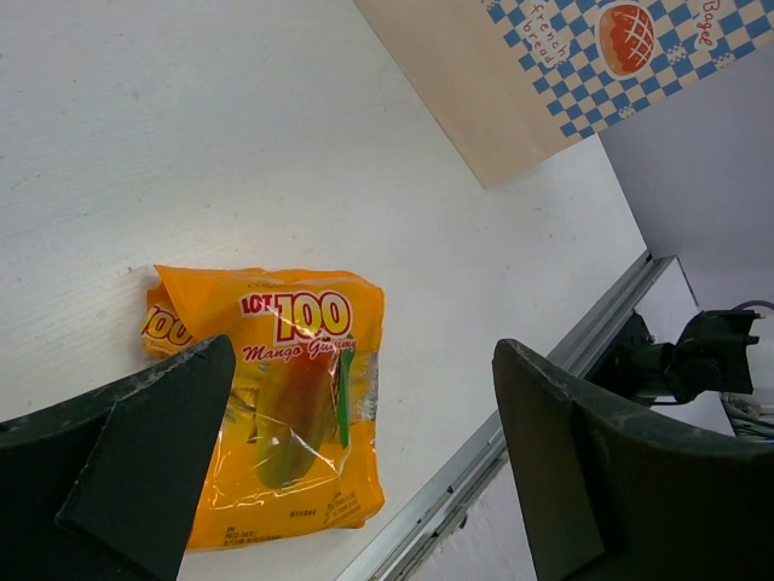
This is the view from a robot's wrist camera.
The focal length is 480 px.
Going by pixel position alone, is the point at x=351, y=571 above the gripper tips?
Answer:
no
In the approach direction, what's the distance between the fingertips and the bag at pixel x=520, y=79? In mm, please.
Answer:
331 mm
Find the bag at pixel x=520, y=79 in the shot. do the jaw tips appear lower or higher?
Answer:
lower
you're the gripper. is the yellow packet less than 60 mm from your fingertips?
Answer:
no
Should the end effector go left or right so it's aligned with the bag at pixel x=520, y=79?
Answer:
right
